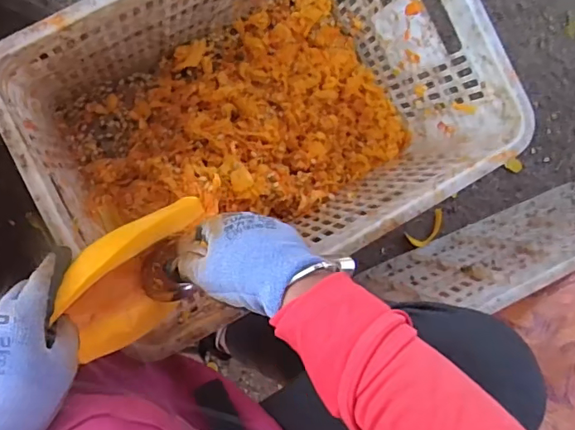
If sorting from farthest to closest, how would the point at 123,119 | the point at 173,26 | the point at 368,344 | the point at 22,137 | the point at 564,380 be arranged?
the point at 123,119, the point at 173,26, the point at 564,380, the point at 22,137, the point at 368,344

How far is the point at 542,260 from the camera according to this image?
0.67 metres

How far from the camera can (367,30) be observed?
75.4 cm

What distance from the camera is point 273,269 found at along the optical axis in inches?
14.58

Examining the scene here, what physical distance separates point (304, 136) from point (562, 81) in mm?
505

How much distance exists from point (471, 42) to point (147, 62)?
44.5 cm

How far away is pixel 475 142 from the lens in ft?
2.15

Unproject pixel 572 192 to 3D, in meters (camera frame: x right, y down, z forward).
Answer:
(0.468, -0.042, 0.894)

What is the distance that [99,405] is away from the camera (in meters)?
0.37

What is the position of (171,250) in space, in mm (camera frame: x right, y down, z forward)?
(-114, 35, 474)

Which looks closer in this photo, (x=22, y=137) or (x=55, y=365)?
(x=55, y=365)

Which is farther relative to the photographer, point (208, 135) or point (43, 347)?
point (208, 135)

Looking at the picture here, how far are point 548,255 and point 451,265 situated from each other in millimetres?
128

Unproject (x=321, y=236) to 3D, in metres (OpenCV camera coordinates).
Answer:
(0.038, 0.024, 0.596)

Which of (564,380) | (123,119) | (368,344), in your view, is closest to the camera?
(368,344)

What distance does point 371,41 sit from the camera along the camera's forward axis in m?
0.77

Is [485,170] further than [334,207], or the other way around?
[334,207]

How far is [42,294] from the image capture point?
35.5 centimetres

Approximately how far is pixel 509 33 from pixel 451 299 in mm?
524

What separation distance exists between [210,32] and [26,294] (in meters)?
0.54

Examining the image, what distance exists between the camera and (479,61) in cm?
59.4

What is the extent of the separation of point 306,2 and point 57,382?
66.8 cm

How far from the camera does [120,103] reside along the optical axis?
721 mm
